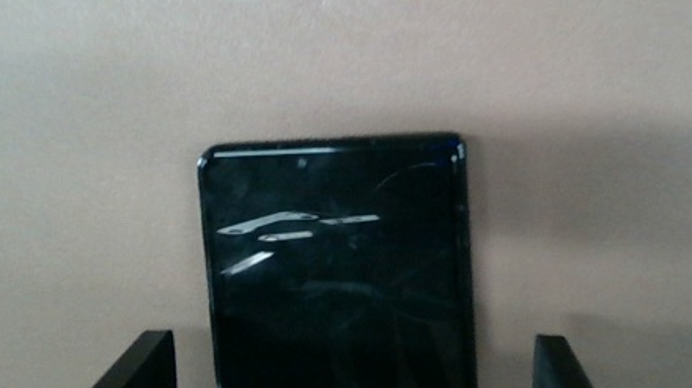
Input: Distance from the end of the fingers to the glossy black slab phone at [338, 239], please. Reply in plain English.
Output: Looks like 3.1 centimetres.
